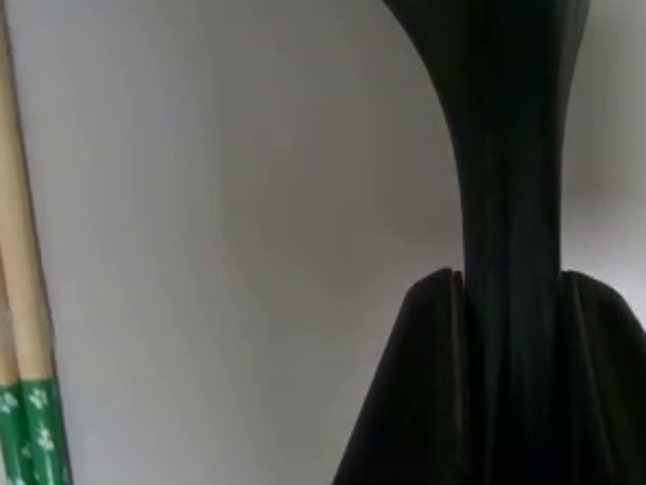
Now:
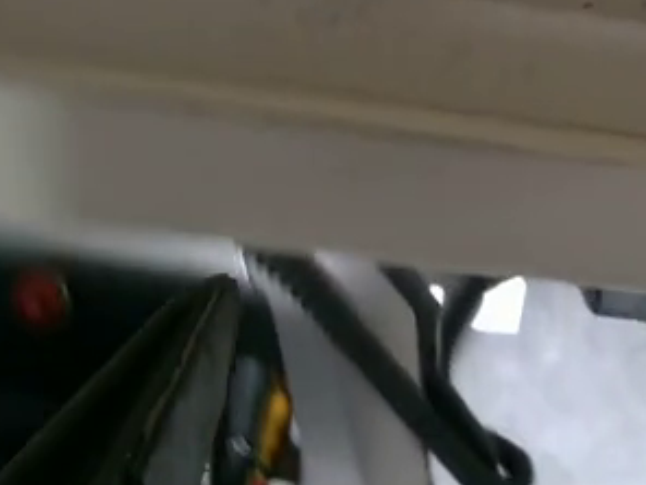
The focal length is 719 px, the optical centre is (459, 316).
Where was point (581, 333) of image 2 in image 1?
out of view
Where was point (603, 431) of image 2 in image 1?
out of view
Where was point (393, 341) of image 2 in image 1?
out of view
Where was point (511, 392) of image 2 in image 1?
out of view
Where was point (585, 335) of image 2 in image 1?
out of view
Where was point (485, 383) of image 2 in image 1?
out of view
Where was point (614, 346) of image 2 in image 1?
out of view
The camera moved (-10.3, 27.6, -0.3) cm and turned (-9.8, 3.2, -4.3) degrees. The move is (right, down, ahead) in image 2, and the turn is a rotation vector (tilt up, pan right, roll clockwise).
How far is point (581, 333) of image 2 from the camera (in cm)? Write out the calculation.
In image 1: out of view, so can't triangulate
Depth ≈ 72.2 cm
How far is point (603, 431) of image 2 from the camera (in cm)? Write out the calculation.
In image 1: out of view, so can't triangulate
Depth ≈ 77.0 cm
